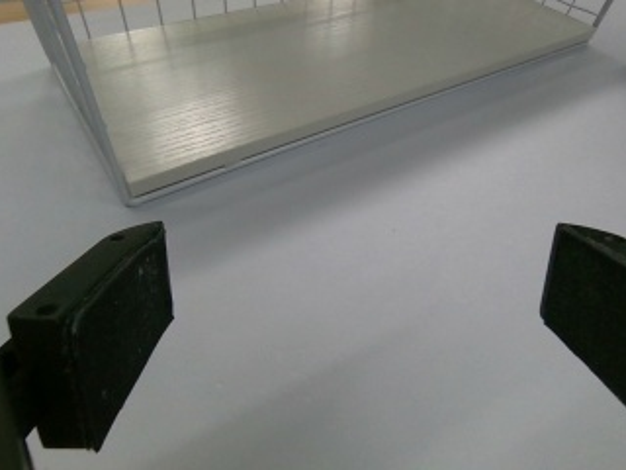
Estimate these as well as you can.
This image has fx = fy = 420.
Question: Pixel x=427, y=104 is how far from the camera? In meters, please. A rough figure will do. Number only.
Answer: 0.29

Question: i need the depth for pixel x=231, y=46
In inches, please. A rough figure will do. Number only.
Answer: 11

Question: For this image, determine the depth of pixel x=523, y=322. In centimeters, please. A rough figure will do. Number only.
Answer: 18

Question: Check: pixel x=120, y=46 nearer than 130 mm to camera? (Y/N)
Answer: N.

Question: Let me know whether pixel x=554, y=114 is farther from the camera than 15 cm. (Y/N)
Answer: Y.

